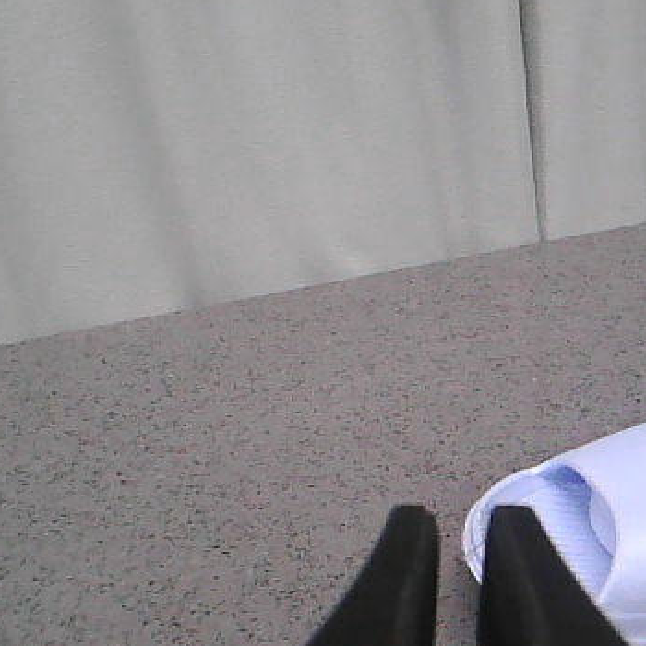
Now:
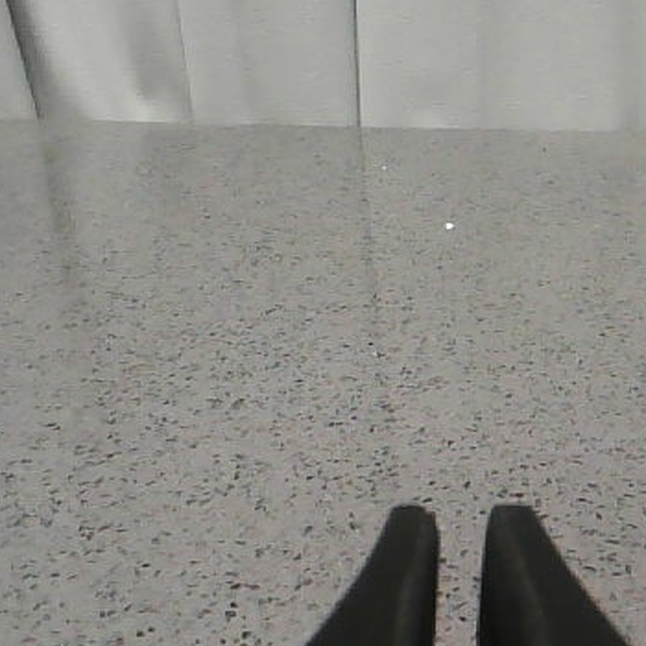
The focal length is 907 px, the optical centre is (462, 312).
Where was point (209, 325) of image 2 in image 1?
out of view
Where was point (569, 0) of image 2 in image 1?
[94, 200]
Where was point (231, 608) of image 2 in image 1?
out of view
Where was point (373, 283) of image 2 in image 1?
out of view
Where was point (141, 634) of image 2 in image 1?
out of view
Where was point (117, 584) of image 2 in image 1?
out of view
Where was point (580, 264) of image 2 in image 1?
[145, 541]
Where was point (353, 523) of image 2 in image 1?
out of view
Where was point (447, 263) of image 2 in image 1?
out of view
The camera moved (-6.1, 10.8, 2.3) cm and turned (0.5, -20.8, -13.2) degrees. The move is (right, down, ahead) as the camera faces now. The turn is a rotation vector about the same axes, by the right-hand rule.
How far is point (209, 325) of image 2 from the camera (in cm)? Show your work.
Match in image 1: out of view, so can't triangulate
Estimated depth: about 35.6 cm
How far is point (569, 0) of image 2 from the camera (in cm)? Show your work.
Match in image 1: (94, 200)
Lens distortion: small
Without the rotation = (94, 200) rotated by (-0.5, 20.8, 13.2) degrees = (470, 176)
Disparity in y = 176 - 0 = 176 px
Pixels from centre = 176 - 312 = -136 px
Depth = (focal length * move down - pixels from centre * move ahead) / disparity = (907 * 10.8 - (-136) * 2.3) / 176 = (9795.6 - (-312.8)) / 176 = 10108.4 / 176 = 57.4 cm
